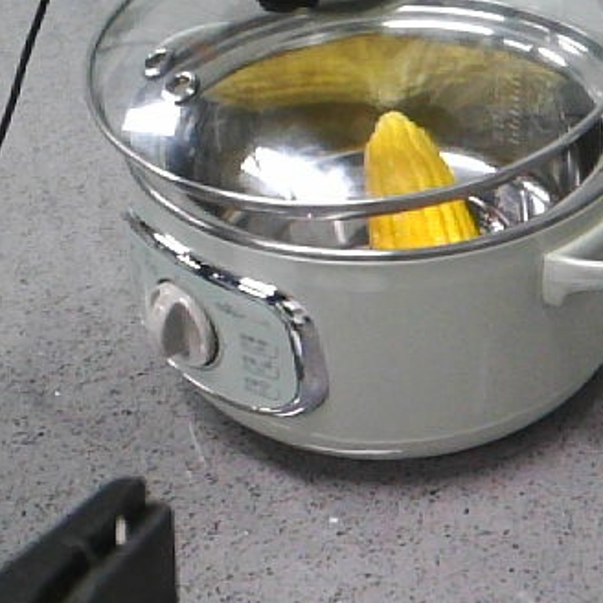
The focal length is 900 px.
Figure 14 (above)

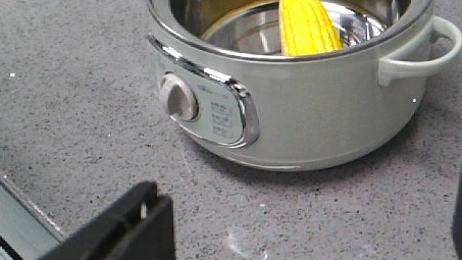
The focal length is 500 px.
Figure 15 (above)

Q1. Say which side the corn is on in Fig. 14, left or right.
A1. right

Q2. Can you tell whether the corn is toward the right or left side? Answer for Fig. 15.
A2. right

